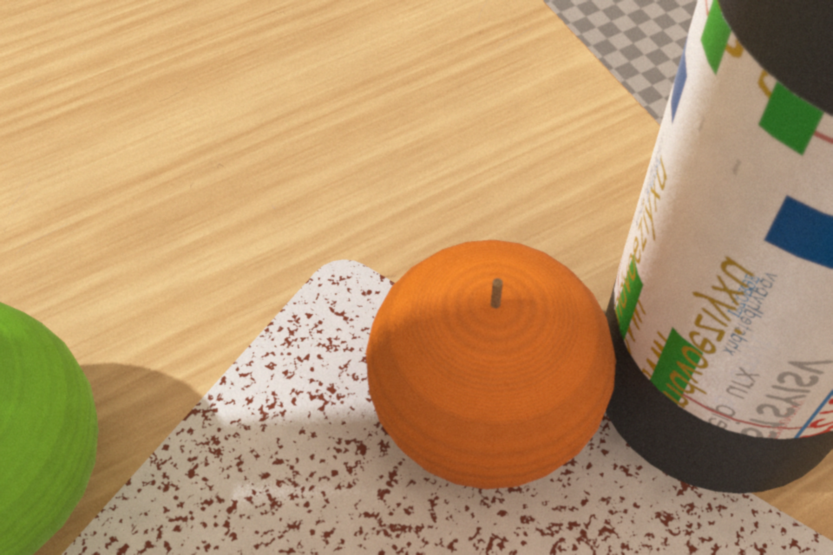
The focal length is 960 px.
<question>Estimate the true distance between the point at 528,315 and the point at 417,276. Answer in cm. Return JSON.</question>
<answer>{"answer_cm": 3.3}</answer>
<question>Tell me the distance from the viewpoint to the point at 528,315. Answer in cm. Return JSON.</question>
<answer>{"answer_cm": 23.6}</answer>
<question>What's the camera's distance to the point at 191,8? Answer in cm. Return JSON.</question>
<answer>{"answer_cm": 38.8}</answer>
